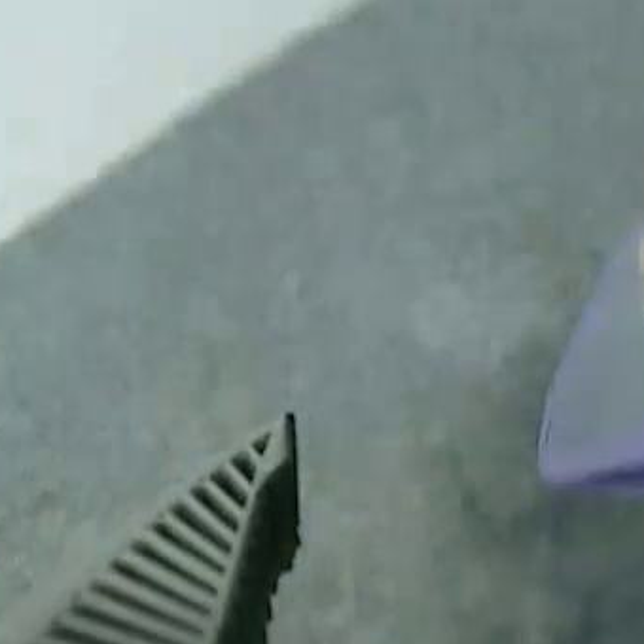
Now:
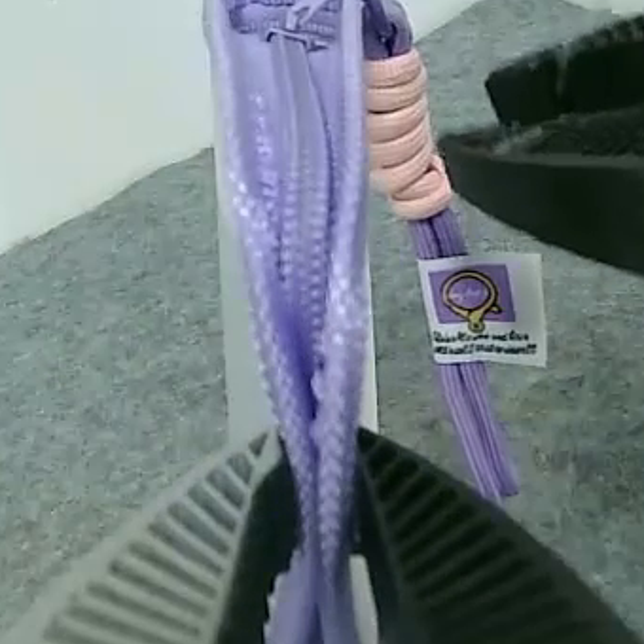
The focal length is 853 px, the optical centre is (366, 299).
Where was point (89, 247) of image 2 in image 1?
[366, 51]
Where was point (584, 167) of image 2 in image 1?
moved
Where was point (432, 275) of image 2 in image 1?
moved
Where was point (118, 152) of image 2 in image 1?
out of view
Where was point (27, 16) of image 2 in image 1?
out of view
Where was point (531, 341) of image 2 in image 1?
moved
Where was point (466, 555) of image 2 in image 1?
on the gripper
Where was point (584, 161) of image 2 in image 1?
moved
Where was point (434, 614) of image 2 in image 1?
on the gripper
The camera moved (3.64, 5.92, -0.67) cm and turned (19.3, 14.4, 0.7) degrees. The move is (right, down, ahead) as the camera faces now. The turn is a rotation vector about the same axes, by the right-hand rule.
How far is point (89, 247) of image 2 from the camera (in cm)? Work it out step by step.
Same point in image 1: (366, 51)
Lens distortion: small
With the camera's turn undone = (366, 51) rotated by (-19.3, -14.4, -0.7) degrees = (148, 345)
Disparity in y = 345 - 247 = 98 px
Pixels from centre = 345 - 299 = 46 px
Depth = (focal length * move down - pixels from centre * move ahead) / disparity = (853 * 5.92 - 46 * (-0.67)) / 98 = (5049.76 - (-30.82)) / 98 = 5080.58 / 98 = 51.8 cm
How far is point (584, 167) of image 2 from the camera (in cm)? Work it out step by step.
Same point in image 1: it moved, so can't triangulate
Depth by eye ≈ 13.3 cm
